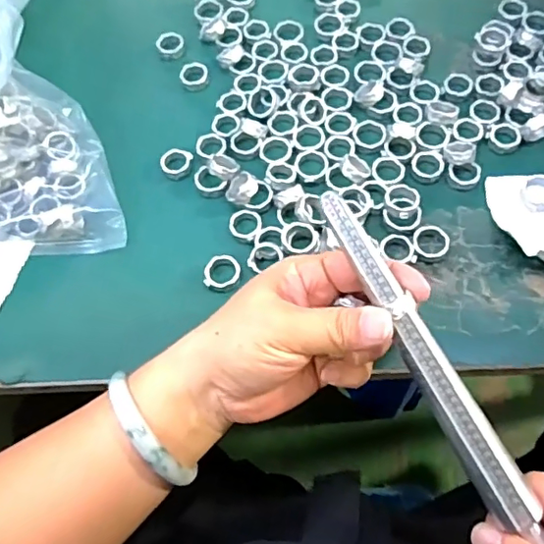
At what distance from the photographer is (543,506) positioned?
26.9 centimetres

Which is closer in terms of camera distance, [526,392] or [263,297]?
[263,297]

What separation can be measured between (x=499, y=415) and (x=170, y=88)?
86.3 centimetres

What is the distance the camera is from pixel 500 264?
34.4cm

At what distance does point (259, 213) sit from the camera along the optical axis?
364 mm

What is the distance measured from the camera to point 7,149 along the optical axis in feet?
1.21

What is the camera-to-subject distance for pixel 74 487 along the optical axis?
0.862ft

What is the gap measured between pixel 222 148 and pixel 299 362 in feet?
0.60

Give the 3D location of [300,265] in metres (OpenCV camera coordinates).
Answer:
(0.015, -0.003, 0.287)

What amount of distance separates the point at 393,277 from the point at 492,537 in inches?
5.42

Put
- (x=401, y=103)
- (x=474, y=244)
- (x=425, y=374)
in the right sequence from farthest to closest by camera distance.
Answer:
(x=401, y=103) → (x=474, y=244) → (x=425, y=374)

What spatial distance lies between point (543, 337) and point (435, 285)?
0.219ft

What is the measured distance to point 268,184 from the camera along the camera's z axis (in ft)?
1.20

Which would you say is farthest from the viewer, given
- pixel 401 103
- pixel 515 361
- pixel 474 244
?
pixel 401 103

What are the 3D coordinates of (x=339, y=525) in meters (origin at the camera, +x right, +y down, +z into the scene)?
(0.039, 0.146, 0.323)

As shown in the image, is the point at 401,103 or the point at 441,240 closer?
the point at 441,240

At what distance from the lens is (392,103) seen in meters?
0.39

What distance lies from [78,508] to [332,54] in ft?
1.12

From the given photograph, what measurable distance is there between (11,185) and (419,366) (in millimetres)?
280

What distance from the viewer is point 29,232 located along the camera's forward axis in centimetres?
36.9

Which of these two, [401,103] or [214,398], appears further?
[401,103]

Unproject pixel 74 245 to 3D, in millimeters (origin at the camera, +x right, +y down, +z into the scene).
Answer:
(-129, -17, 366)

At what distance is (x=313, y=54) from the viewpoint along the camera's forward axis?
418 millimetres
